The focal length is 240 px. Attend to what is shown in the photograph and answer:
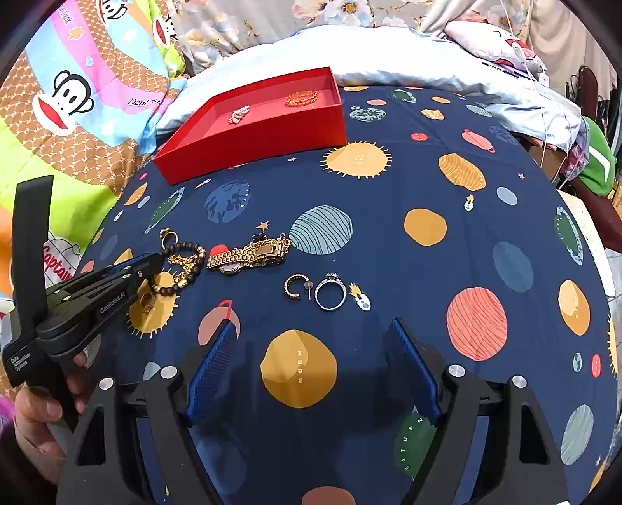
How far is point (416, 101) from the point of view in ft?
0.978

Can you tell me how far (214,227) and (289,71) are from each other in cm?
42.3

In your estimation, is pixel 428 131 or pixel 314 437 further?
pixel 428 131

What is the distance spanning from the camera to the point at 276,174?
23.1cm

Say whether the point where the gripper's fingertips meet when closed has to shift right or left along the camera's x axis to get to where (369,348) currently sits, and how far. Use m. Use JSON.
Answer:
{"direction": "right", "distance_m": 0.032}

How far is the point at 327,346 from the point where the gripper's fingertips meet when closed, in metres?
0.017

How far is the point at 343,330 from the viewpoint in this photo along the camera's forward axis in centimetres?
13.9

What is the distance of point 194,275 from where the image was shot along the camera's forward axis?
18.3 centimetres

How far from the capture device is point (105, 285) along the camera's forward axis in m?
0.113

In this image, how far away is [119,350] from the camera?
157 millimetres

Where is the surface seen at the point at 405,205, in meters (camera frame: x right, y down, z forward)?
(0.075, -0.045, 0.180)

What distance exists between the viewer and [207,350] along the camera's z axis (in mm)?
86

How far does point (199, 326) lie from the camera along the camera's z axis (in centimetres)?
15.8

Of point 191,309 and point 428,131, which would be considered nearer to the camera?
point 191,309

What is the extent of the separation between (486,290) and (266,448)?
0.169 meters

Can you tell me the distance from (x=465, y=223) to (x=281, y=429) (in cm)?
19.2

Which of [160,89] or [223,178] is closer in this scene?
[223,178]

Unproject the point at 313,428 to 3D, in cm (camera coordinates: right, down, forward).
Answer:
(0.1, 9.2, 11.0)

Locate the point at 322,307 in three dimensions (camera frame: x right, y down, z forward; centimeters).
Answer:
(0.6, 2.9, 14.7)

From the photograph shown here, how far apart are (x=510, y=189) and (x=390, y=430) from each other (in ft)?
0.773

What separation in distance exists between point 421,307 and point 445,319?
1.8 centimetres

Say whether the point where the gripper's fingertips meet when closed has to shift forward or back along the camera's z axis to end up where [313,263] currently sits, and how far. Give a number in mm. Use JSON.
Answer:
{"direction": "forward", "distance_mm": 39}

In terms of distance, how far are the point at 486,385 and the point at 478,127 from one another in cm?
33.8

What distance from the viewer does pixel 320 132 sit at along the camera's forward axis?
226mm

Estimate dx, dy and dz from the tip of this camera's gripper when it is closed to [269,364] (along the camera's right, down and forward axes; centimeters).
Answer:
(-2.7, 2.6, 0.6)

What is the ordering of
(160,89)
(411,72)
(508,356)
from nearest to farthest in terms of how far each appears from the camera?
1. (508,356)
2. (411,72)
3. (160,89)

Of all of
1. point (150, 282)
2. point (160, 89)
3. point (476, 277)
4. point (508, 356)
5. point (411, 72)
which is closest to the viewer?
point (508, 356)
